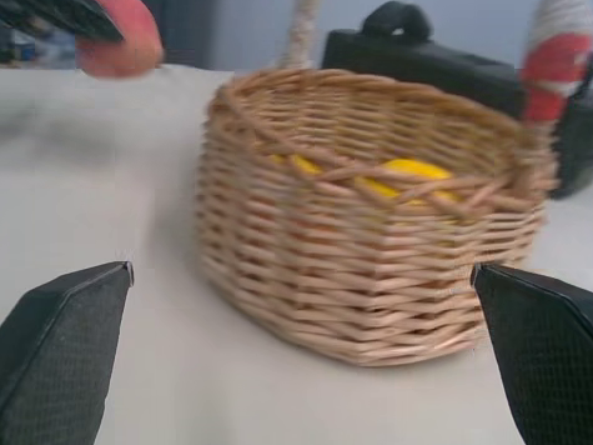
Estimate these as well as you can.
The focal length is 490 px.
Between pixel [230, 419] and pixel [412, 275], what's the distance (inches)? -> 4.0 in
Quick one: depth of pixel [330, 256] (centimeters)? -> 22.5 cm
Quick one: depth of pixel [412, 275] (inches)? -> 8.5 in
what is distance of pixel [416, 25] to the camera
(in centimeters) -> 70.4 cm
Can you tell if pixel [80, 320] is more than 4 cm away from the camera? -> Yes
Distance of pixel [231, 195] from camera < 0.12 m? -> No
